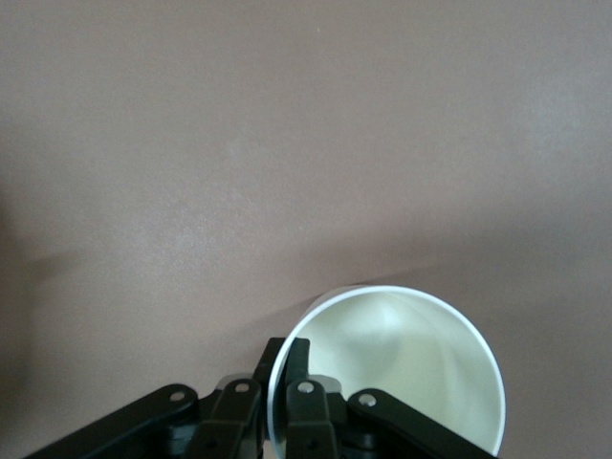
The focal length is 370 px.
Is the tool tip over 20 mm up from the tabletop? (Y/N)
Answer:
Y
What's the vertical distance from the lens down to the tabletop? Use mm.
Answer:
It's 202 mm up.
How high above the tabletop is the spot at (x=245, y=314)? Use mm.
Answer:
Its height is 0 mm.
